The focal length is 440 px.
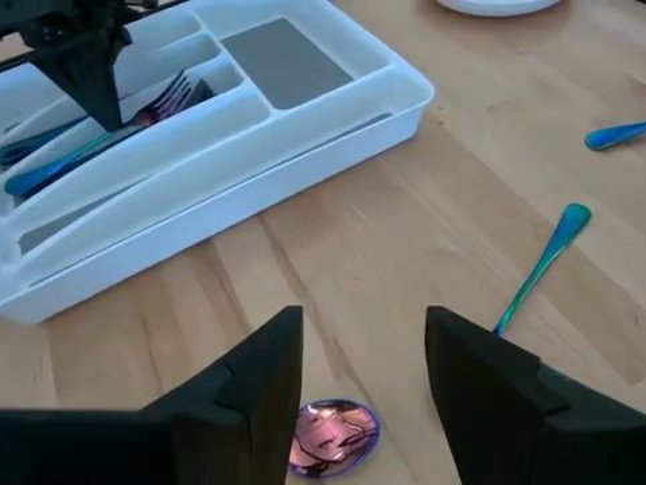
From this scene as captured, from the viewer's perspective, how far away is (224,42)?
1.705ft

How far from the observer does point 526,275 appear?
0.307 meters

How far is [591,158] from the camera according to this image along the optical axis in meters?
0.362

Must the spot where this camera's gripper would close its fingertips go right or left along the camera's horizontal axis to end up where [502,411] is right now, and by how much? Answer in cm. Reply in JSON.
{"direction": "right", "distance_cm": 1.8}

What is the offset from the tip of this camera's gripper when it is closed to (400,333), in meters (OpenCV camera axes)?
(0.042, 0.042, 0.185)

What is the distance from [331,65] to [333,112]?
0.374ft

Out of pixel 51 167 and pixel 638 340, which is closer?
pixel 638 340

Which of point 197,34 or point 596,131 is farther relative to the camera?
point 197,34

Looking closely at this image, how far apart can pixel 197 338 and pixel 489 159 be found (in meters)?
0.278

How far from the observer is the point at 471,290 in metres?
0.306

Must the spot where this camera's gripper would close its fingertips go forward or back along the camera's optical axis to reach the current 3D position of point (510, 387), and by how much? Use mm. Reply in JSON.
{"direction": "back", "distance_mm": 43}

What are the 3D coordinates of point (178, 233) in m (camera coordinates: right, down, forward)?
(-0.111, -0.007, 0.335)

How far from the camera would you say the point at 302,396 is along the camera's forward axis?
0.277 metres

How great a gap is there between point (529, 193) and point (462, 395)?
307 millimetres

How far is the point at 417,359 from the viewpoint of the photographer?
283 millimetres

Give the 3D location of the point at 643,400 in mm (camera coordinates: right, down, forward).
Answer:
(189, 93, 253)

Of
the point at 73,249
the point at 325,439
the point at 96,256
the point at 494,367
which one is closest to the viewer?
the point at 494,367

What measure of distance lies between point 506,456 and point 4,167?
1.644 ft

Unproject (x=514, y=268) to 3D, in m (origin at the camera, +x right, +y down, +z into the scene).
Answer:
(0.138, 0.019, 0.312)

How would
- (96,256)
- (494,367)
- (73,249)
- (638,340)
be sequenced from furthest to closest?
(73,249), (96,256), (638,340), (494,367)

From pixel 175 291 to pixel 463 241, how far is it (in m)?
0.222

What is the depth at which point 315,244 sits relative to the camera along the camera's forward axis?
1.124 feet

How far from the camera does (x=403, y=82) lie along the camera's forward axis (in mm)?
380

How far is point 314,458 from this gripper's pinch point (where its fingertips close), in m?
0.164

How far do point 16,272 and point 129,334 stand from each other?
0.110m

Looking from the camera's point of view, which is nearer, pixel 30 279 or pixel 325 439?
pixel 325 439

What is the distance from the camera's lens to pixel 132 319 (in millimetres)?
323
